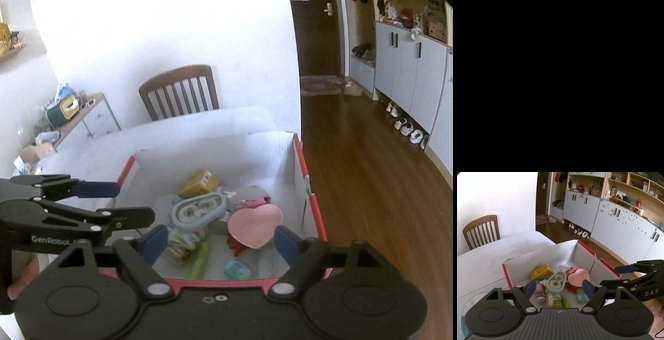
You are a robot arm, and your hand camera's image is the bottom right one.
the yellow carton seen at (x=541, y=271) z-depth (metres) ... 0.30
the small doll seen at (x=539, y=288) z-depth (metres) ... 0.29
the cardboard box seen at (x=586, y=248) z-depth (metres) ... 0.35
